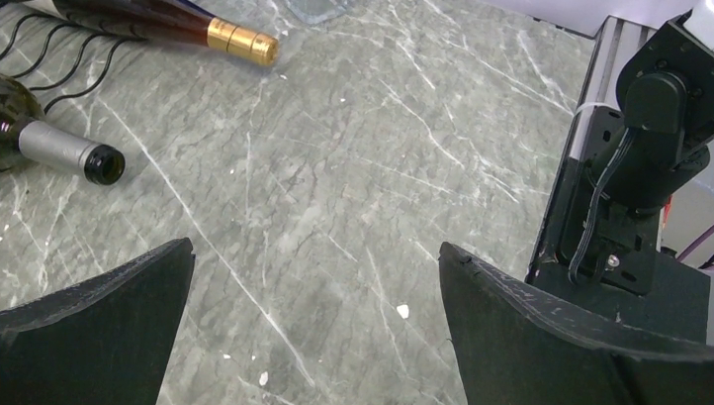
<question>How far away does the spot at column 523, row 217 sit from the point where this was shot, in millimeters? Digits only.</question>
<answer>368</answer>
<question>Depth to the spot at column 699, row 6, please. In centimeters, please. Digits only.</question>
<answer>26.8</answer>
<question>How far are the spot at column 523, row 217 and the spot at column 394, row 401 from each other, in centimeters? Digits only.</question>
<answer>18.8</answer>
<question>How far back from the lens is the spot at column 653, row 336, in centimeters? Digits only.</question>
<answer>7.6</answer>
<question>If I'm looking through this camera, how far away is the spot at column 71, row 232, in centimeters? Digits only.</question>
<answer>31.3</answer>
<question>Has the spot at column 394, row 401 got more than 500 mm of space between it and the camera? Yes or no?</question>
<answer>no</answer>
